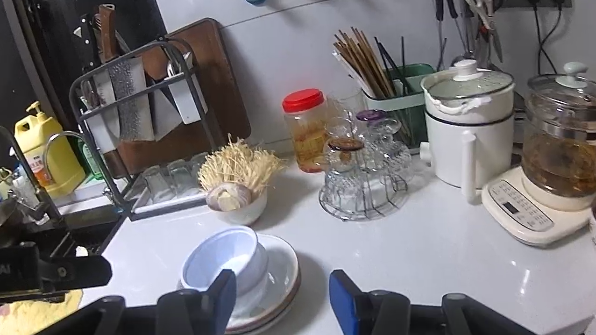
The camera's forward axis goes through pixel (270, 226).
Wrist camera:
Operator: Give the red-lidded jar's coordinates in the camera frame, in centimetres, with axes x right, y down, z forward.
Robot: (5.2, -17.4, 71.5)
